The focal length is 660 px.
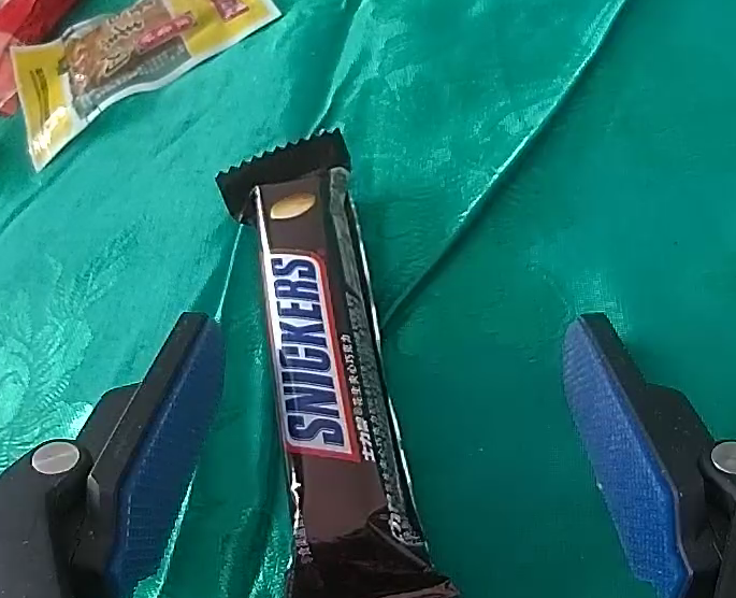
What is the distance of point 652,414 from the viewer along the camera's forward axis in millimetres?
88

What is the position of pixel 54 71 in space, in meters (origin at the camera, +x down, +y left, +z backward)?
(-0.085, 0.127, -0.232)

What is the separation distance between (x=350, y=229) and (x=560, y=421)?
2.31 inches

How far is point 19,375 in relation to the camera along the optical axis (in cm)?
16.1

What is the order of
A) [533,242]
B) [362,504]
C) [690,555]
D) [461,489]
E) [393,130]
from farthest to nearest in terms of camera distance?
[393,130], [533,242], [461,489], [362,504], [690,555]

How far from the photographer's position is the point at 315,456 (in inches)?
4.21

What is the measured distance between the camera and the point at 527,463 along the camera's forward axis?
0.120 m

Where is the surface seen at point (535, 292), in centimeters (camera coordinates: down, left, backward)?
(-0.1, -3.5, -13.6)

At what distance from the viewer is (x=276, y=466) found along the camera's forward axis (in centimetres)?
13.2

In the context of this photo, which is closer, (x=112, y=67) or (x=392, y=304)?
(x=392, y=304)

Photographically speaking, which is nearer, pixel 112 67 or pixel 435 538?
pixel 435 538

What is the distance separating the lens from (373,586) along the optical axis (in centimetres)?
9.7

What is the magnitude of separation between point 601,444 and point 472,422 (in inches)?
1.25

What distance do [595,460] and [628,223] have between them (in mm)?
60

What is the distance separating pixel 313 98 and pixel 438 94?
0.124ft

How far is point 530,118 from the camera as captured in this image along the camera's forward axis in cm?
15.9

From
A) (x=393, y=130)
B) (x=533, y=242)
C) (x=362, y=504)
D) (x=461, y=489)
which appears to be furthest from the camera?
(x=393, y=130)

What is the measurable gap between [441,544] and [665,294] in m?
0.066

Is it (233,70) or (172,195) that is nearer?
(172,195)

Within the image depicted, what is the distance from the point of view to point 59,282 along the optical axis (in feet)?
0.574

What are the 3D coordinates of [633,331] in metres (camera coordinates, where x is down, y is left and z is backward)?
(0.008, -0.052, -0.125)

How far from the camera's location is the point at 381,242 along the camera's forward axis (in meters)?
0.153

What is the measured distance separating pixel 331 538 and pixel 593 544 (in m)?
0.047
